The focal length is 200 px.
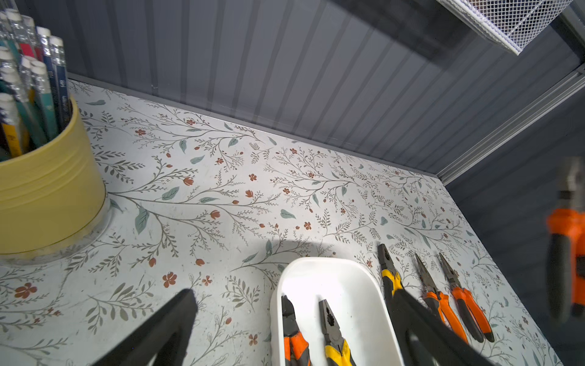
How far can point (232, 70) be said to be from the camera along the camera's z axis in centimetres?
44.7

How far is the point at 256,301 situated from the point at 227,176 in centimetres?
21.1

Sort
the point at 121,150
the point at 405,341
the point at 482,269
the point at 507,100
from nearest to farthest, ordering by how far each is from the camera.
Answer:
1. the point at 405,341
2. the point at 121,150
3. the point at 482,269
4. the point at 507,100

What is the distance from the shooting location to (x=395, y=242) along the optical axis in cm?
47.7

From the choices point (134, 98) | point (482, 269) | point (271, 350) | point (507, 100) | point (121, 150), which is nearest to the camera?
point (271, 350)

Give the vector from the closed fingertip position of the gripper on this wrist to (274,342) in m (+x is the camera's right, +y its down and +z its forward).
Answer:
(-0.020, 0.122, 0.140)

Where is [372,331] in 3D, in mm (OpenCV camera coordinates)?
(116, 200, 296)

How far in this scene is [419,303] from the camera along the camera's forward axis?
82 mm

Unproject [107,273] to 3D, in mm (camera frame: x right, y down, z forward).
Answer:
(-220, 101, 244)

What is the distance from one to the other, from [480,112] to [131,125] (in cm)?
89.5

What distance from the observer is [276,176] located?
0.45 metres

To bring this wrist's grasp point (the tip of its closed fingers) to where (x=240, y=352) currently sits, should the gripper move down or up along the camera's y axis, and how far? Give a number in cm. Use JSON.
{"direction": "down", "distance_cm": 14.3}

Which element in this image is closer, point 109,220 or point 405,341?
point 405,341

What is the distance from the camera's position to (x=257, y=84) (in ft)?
1.56

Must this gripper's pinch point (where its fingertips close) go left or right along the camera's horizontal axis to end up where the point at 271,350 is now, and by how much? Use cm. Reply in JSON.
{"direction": "left", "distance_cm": 2.7}

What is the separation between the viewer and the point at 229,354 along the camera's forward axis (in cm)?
24.5

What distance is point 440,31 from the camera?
43.7cm

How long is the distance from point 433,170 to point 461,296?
0.50 metres

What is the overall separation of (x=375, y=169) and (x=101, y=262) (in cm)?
63.0

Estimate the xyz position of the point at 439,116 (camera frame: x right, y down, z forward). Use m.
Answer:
(0.439, -0.184, 0.610)

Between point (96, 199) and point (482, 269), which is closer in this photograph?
point (96, 199)

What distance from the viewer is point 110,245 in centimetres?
26.0

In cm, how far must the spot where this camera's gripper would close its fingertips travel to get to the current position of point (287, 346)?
20.1

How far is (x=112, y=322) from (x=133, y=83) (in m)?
0.44

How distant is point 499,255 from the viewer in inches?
24.94

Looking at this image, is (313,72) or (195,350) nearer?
(195,350)
